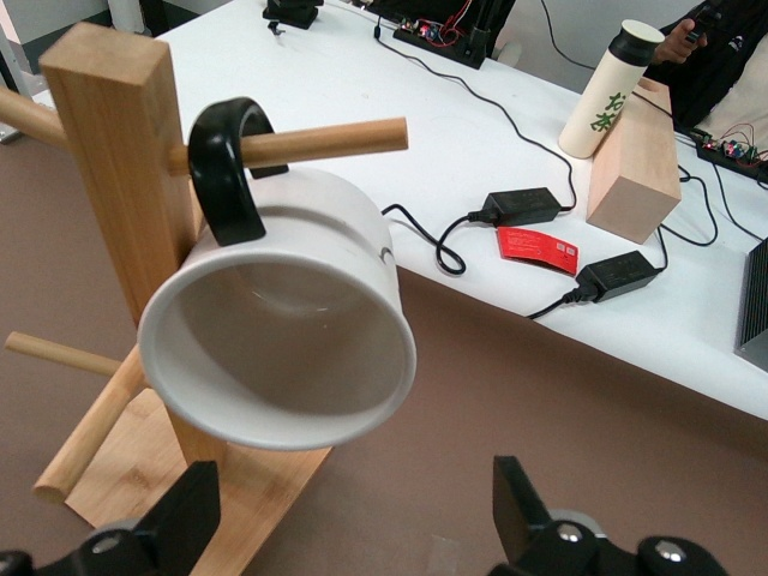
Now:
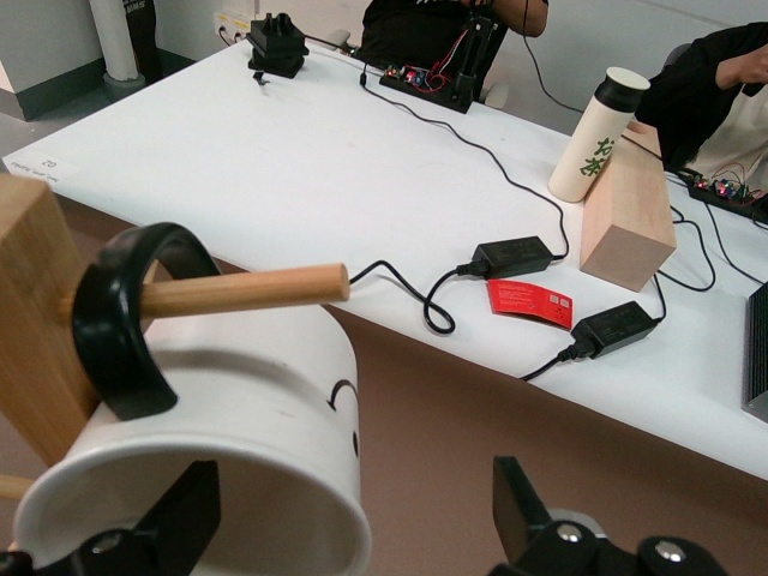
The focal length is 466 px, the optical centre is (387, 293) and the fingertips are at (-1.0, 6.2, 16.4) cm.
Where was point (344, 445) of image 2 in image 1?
[393, 286]
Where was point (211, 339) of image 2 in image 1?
[282, 200]
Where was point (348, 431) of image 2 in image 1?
[394, 281]
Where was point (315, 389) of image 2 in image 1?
[368, 243]
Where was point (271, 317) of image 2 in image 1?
[328, 191]
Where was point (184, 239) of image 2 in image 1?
[258, 116]
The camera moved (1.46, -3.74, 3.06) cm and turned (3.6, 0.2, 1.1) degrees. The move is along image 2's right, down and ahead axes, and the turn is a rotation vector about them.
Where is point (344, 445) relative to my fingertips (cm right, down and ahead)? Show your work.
Match in image 1: (393, 286)
Lens distortion: small
With the camera's turn undone = (393, 286) rotated by (-3.6, -0.2, -1.1) degrees = (392, 315)
Parallax in y = 315 - 445 = -130 px
Pixels from centre = 315 - 293 = 22 px
Depth = (focal length * move down - pixels from centre * move ahead) / parallax = (466 * (-3.74) - 22 * 3.06) / (-130) = (-1742.84 - 67.32) / (-130) = -1810.16 / (-130) = 13.9 cm
Right of the camera = (x - centre x) * depth / focal length = (344 - 387) * 13.9 / 466 = -1.3 cm
Down from the camera = (y - centre y) * depth / focal length = (445 - 293) * 13.9 / 466 = 4.5 cm
Offset = (right, down, depth) - fingertips = (-1.3, 4.5, 13.9) - (-1.0, 6.2, 16.4) = (-0.3, -1.7, -2.5) cm
Between the fingers? no
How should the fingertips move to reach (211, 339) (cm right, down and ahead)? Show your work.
Match in image 1: (282, 200)
Lens distortion: small
With the camera's turn undone = (282, 200) rotated by (-3.6, -0.2, -1.1) degrees = (280, 232)
Parallax in y = 232 - 339 = -107 px
Pixels from centre = 232 - 293 = -61 px
Depth = (focal length * move down - pixels from centre * move ahead) / parallax = (466 * (-3.74) - (-61) * 3.06) / (-107) = (-1742.84 - (-186.66)) / (-107) = -1556.18 / (-107) = 14.5 cm
Right of the camera = (x - centre x) * depth / focal length = (211 - 387) * 14.5 / 466 = -5.5 cm
Down from the camera = (y - centre y) * depth / focal length = (339 - 293) * 14.5 / 466 = 1.4 cm
Offset = (right, down, depth) - fingertips = (-5.5, 1.4, 14.5) - (-1.0, 6.2, 16.4) = (-4.5, -4.8, -1.9) cm
Between the fingers? no
